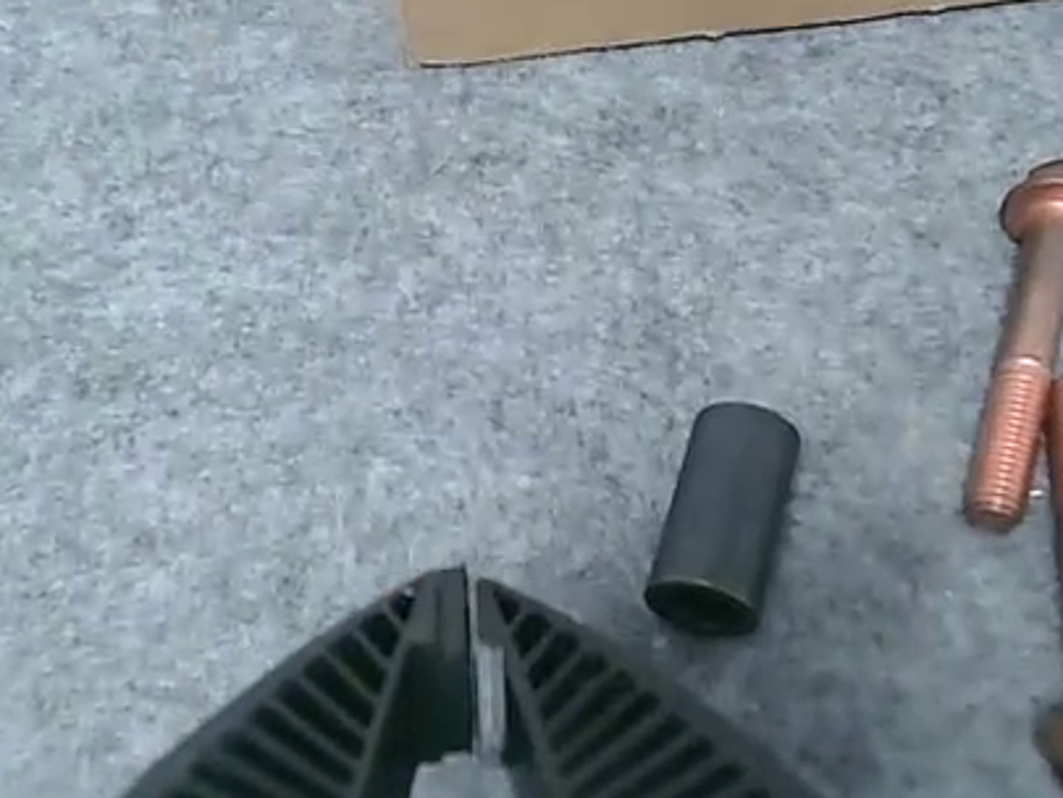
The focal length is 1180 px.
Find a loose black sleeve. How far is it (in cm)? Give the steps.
Position in the image: (728, 518)
Opposite edges: (693, 634), (759, 404)
Size in the image = √((759 − 693)² + (634 − 404)²) = 239 px
Actual size ≈ 3.8 cm
Depth = focal length × actual size / size in the image = 1180 × 3.8 / 239 = 18.8 cm
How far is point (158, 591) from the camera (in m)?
0.19
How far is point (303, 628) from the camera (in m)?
0.19
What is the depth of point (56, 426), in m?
0.21
